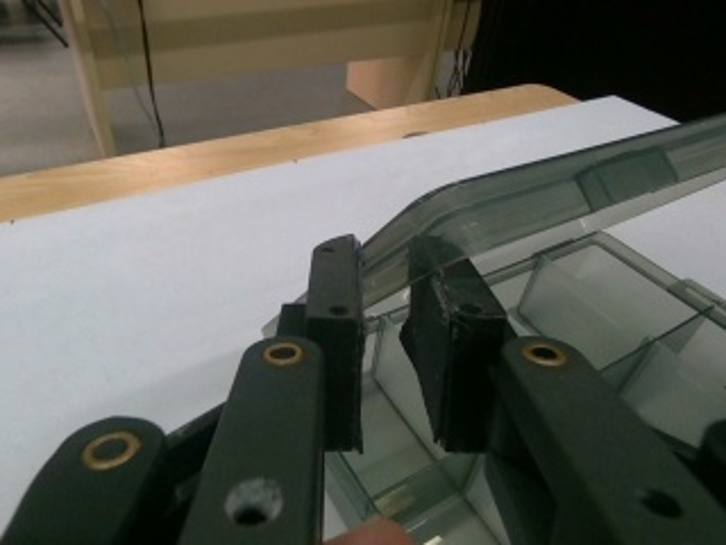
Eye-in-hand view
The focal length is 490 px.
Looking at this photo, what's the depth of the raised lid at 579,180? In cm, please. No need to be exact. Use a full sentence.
The distance from the camera to the raised lid at 579,180 is 10 centimeters.
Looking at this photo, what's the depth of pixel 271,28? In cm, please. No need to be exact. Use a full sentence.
The distance from the camera to pixel 271,28 is 145 centimeters.
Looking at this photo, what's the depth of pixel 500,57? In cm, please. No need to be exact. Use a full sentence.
The distance from the camera to pixel 500,57 is 153 centimeters.
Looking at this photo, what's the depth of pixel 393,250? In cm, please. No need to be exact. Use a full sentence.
The distance from the camera to pixel 393,250 is 10 centimeters.
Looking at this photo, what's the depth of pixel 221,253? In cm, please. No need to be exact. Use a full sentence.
The distance from the camera to pixel 221,253 is 29 centimeters.
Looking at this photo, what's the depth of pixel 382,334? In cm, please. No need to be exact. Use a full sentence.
The distance from the camera to pixel 382,334 is 22 centimeters.
